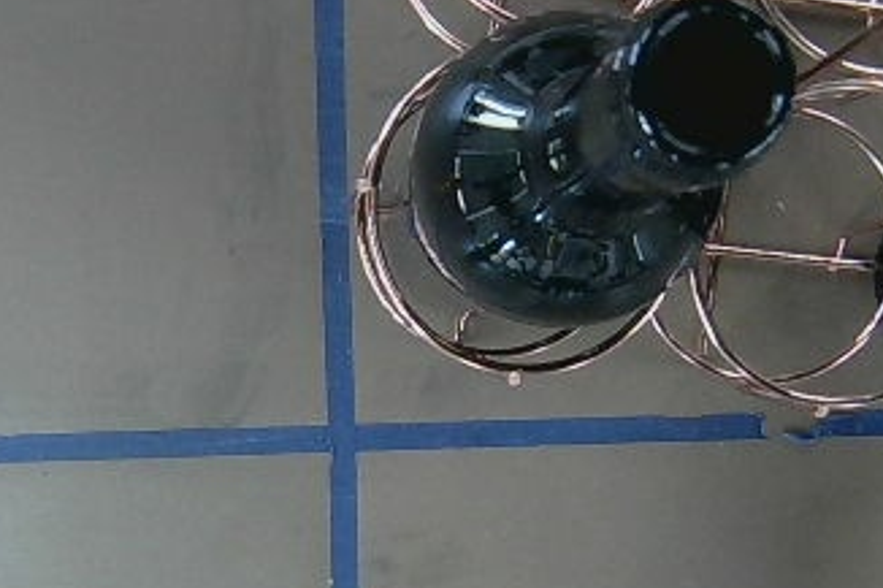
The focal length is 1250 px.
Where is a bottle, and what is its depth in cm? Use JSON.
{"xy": [583, 136], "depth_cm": 22.7}
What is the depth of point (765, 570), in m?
0.466
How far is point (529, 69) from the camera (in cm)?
27.1
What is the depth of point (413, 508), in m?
0.455
